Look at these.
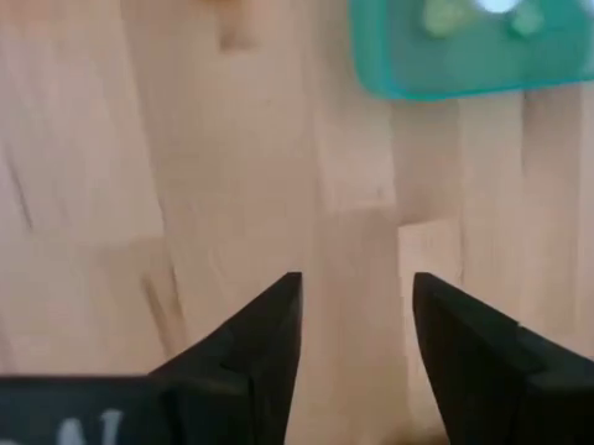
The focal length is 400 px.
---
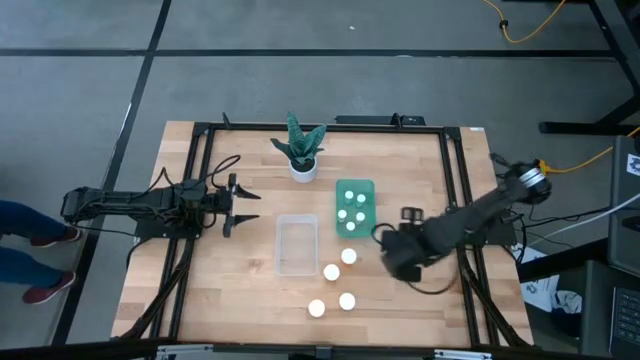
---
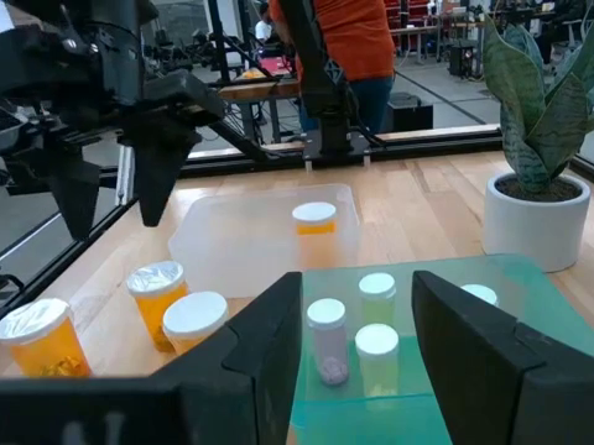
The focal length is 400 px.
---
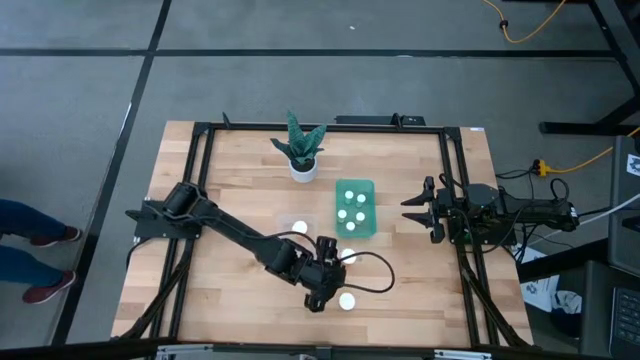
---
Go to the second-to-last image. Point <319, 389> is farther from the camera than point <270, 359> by 208 millimeters.
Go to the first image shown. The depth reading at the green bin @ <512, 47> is 239 millimeters.
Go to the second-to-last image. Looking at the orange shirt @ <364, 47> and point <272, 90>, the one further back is point <272, 90>.
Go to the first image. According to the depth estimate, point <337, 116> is 232 millimeters from the camera.
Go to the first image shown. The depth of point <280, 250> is 244 millimeters.
